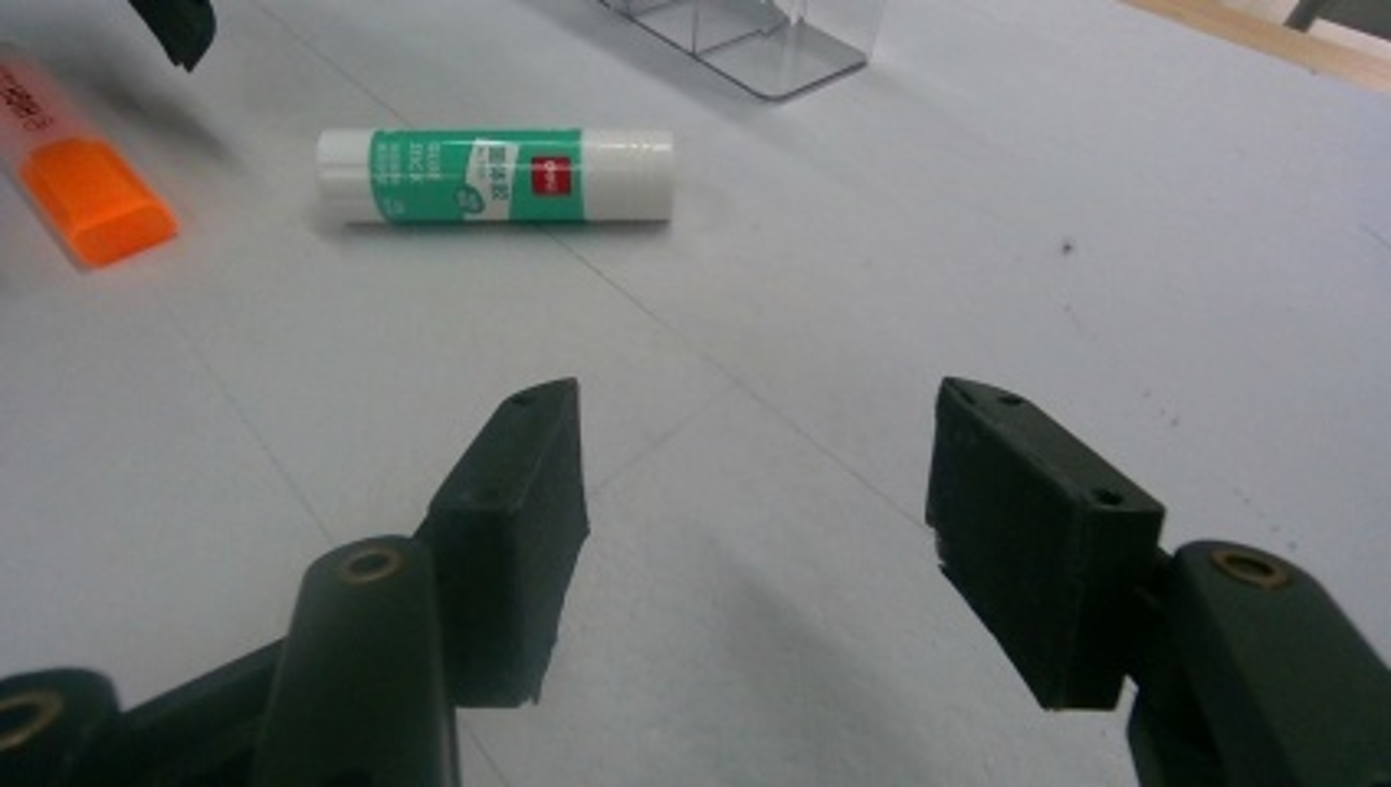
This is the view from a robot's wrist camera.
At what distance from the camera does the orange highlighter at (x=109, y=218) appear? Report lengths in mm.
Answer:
about 186 mm
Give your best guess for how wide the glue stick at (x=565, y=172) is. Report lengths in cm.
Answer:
about 2.3 cm
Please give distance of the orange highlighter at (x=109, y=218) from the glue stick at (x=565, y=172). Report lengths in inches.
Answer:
about 4.7 in
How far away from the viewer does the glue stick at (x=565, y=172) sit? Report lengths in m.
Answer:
about 0.193 m
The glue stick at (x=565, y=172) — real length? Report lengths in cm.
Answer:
about 9.4 cm
